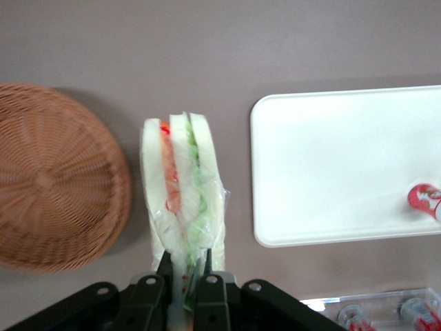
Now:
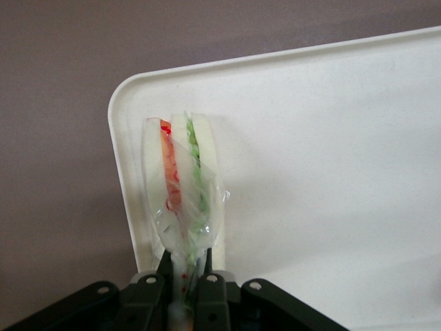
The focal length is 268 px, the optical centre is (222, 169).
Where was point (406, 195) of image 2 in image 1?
[386, 164]
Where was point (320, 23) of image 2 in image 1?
[359, 77]
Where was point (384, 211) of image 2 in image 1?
[375, 171]
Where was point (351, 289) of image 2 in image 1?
[354, 210]
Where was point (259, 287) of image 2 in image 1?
on the gripper
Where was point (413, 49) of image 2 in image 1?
[399, 95]
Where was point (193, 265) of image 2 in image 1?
moved
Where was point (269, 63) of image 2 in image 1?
[332, 94]
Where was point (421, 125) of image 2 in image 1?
[397, 131]
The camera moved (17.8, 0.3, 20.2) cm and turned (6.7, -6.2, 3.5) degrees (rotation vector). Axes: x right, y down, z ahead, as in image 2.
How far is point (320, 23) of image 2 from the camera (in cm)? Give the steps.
Same point in image 1: (359, 77)
Lens distortion: small
Corrected for the turn = (359, 77) rotated by (-6.7, 6.2, -3.5) degrees = (387, 97)
Disparity in y = 97 − 23 = 74 px
Pixels from centre = 97 − 169 = -72 px
Depth = (focal length × move down − pixels from centre × move ahead) ÷ disparity = (268 × 0.3 − (-72) × 20.2) ÷ 74 = (80.4 − (-1454.4)) ÷ 74 = 1534.8 ÷ 74 = 20.7 cm
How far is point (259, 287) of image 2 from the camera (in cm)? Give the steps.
Same point in image 1: it moves with the camera, so can't triangulate
Depth by eye ≈ 10.8 cm
